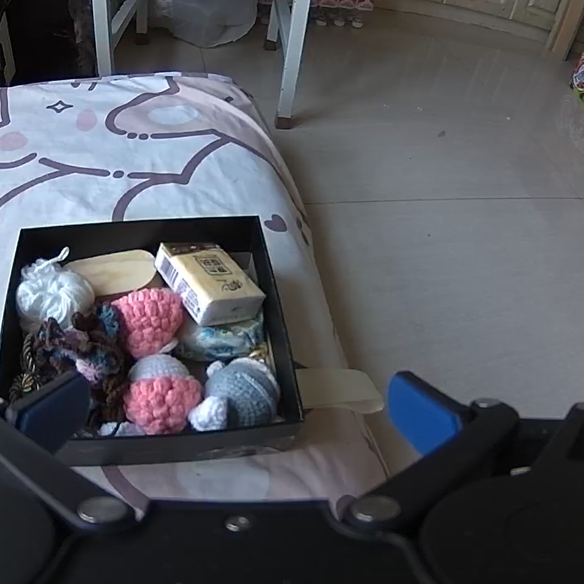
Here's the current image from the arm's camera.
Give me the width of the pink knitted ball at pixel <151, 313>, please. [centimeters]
4.7 centimetres
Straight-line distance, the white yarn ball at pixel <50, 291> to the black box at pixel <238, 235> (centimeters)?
16.2 centimetres
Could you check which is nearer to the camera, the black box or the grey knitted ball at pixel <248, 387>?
the grey knitted ball
